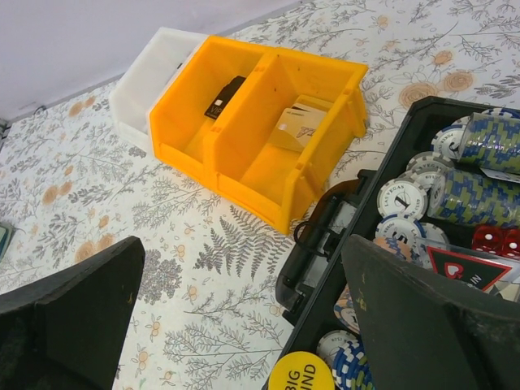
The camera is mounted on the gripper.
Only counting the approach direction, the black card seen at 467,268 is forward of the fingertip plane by 0.036 metres.
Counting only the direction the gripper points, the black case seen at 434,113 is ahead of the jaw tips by 0.183 metres.
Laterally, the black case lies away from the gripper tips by 0.174 metres right.
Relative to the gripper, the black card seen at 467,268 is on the right.
